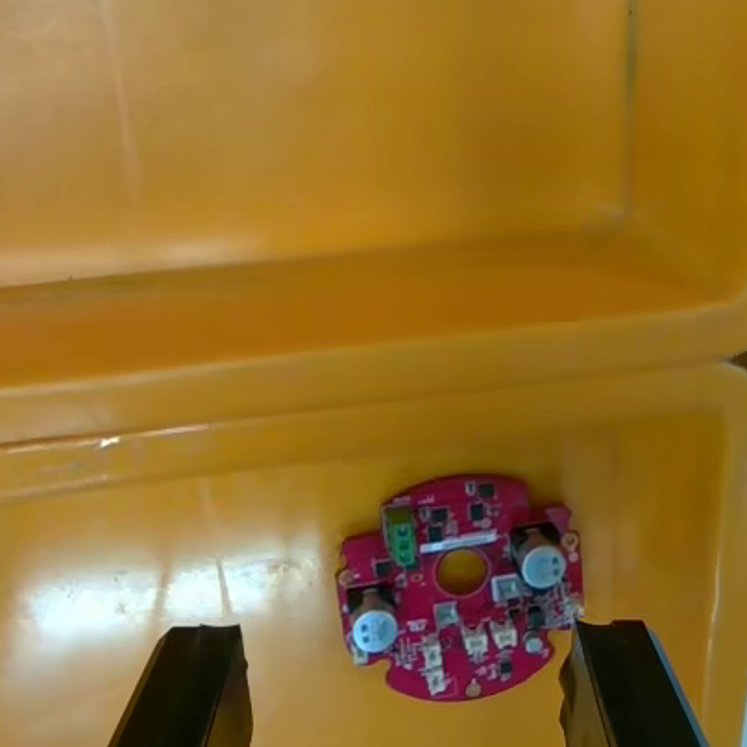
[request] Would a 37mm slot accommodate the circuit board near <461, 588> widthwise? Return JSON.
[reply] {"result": false}
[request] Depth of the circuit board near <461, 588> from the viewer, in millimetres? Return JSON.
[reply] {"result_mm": 271}
